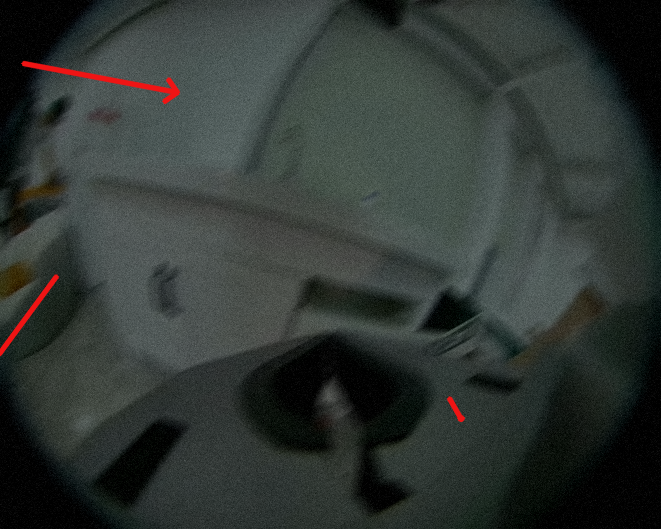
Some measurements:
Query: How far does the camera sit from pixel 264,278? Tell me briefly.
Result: About 27.1 cm from the camera.
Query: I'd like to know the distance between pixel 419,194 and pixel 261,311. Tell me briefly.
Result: Roughly 105.3 cm in a straight line.
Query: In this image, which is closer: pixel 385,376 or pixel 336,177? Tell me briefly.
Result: Pixel 385,376 is nearer the lens.
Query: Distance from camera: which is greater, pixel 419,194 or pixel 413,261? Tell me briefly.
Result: Pixel 419,194 is further.
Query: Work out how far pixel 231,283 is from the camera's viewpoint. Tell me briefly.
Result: 26.6 cm or so.
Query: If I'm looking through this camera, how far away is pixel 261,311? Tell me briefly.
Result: 29.3 cm or so.
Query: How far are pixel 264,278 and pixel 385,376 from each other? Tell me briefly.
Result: Around 25.8 cm.
